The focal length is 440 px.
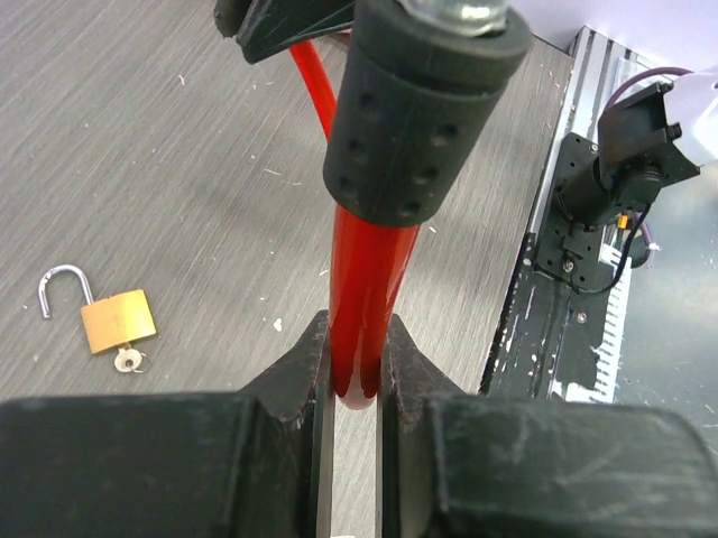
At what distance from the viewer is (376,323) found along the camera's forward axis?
0.095 metres

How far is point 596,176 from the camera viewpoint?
1.454 ft

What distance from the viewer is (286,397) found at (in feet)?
0.253

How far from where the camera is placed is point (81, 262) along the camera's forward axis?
0.363 metres

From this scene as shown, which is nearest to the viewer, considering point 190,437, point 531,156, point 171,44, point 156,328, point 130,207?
point 190,437

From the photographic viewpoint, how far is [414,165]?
0.061 meters

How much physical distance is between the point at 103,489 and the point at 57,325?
0.383 meters

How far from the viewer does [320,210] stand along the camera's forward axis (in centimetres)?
43.2

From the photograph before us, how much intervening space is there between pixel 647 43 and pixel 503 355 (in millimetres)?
526

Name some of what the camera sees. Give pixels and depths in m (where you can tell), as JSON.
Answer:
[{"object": "red cable", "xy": [365, 269]}, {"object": "brass padlock", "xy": [118, 321], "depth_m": 0.339}, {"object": "key", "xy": [130, 361], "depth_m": 0.343}]

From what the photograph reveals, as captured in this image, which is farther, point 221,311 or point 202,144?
point 202,144

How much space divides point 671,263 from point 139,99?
61.2 centimetres

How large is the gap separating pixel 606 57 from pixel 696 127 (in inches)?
13.73

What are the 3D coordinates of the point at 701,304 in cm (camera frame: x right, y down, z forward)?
(39.6, 3.9, 50.2)

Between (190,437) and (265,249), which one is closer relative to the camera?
(190,437)

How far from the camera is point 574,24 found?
631mm

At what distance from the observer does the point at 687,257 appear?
0.523m

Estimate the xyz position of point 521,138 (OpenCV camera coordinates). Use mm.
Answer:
(195, -160, 528)
